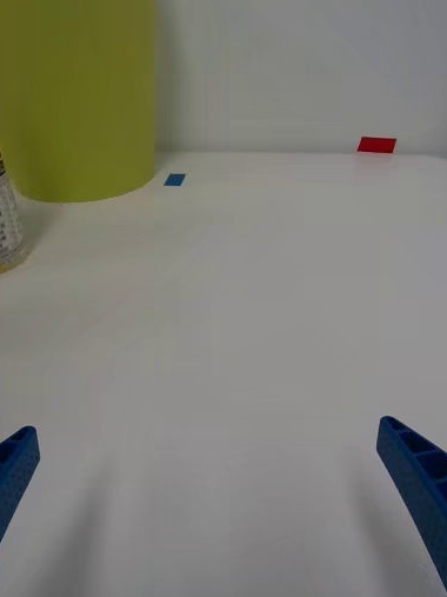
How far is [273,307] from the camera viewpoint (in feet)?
1.031

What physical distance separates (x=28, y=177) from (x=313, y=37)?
35.2cm

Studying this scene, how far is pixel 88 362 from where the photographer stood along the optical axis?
10.54 inches

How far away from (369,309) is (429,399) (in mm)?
83

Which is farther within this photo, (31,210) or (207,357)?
(31,210)

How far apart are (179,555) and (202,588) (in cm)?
1.5

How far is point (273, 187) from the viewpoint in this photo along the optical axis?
1.624ft

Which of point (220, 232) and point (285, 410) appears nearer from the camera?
point (285, 410)

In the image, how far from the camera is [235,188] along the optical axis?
0.492 meters

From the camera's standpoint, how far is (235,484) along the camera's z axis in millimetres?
203

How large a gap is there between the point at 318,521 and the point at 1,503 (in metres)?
0.129

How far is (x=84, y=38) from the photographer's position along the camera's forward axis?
379 millimetres

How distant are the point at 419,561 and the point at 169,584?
0.314 feet

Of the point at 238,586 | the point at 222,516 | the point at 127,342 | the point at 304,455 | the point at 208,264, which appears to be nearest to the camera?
the point at 238,586

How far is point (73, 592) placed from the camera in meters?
0.165

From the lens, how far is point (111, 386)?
0.252 meters

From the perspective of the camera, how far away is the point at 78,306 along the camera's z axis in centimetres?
31.2

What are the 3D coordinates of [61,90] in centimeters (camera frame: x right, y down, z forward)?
(-14.1, -18.2, 39.6)

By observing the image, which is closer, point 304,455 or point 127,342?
point 304,455

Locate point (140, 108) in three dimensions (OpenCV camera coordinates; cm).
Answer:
(-8.2, -18.7, 45.2)

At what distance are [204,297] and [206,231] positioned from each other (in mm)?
104

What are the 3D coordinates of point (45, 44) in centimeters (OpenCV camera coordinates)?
(-14.6, -20.9, 37.2)

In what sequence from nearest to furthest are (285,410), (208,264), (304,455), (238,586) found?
(238,586) < (304,455) < (285,410) < (208,264)
